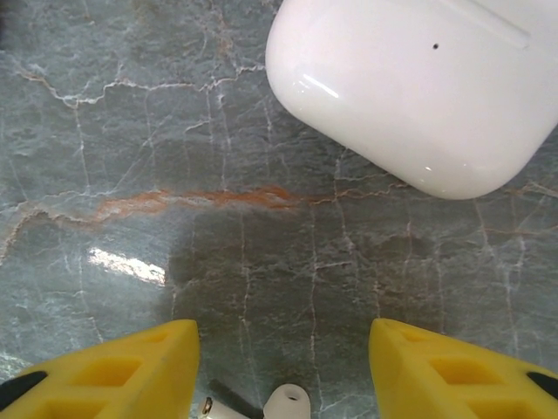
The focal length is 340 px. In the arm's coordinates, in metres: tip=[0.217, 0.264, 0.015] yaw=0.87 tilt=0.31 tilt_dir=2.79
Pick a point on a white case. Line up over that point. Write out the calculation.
White case: pixel (438, 89)
Spot straight below the gripper: (284, 332)
Offset right in the picture: about 0.032 m
Offset up in the picture: about 0.062 m
Picture right, in the arm's axes = (cos(yaw), sin(yaw)) = (cos(0.87), sin(0.87)) = (0.645, 0.764)
Picture up, in the arm's axes = (-sin(yaw), cos(yaw)) = (-0.764, 0.645)
Move = offset right * picture right + offset up * picture up = 0.032 * (0.645, 0.764) + 0.062 * (-0.764, 0.645) = (-0.027, 0.064) m
Goal = tip + move = (0.217, 0.264) + (-0.027, 0.064) = (0.190, 0.328) m
Length of the move = sqrt((-0.027)^2 + 0.064^2) = 0.069 m
Lined up before moving (within 0.02 m)? 0.069 >= 0.02, so no
